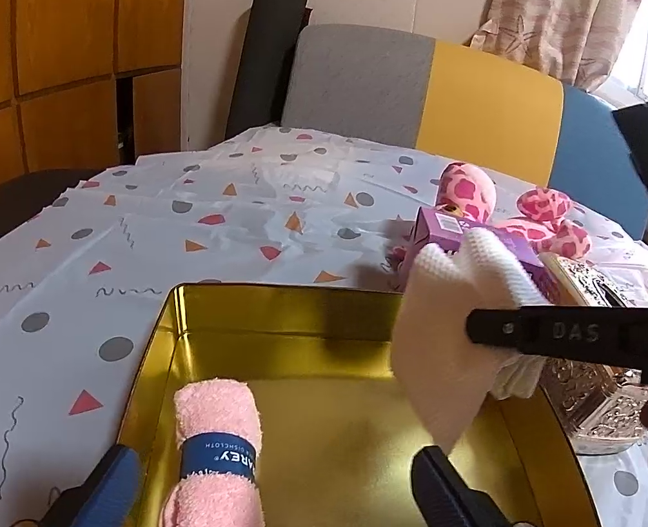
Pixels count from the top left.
patterned tablecloth in view - true
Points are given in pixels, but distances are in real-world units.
point-to-point distance the spot at pixel (452, 132)–the spot at pixel (496, 169) - 15 cm
the spot at pixel (396, 35) compared to the spot at pixel (490, 460), nearer - the spot at pixel (490, 460)
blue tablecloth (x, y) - not in the image
